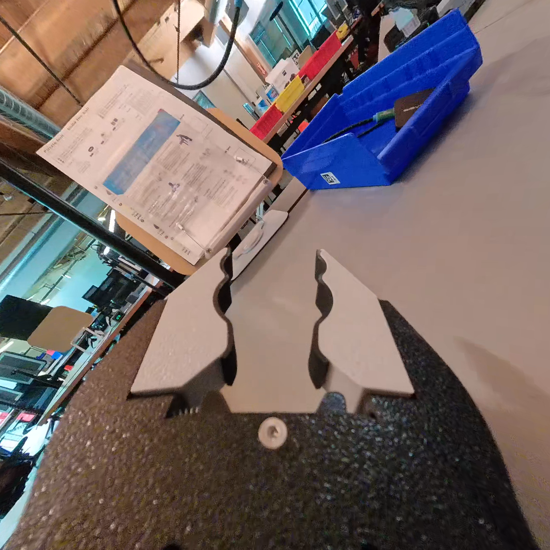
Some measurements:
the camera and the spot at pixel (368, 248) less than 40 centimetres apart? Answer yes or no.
Yes.
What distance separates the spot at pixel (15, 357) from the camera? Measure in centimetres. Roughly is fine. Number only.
199
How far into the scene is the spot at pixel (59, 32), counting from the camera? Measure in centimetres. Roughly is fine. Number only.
292
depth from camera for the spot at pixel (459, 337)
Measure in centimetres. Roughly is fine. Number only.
17
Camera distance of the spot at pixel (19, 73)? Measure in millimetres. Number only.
2885
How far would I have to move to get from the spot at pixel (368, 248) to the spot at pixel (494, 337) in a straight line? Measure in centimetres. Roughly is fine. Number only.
16
